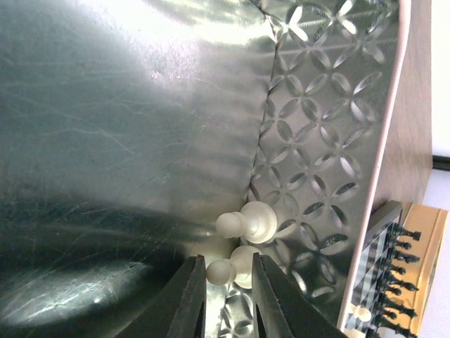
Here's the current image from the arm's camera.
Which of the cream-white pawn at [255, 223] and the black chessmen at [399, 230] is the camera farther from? The black chessmen
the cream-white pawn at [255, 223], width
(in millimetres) 13 millimetres
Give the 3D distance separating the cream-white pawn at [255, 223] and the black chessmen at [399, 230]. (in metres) 0.303 metres
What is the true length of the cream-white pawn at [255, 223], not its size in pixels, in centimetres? 2.3 centimetres
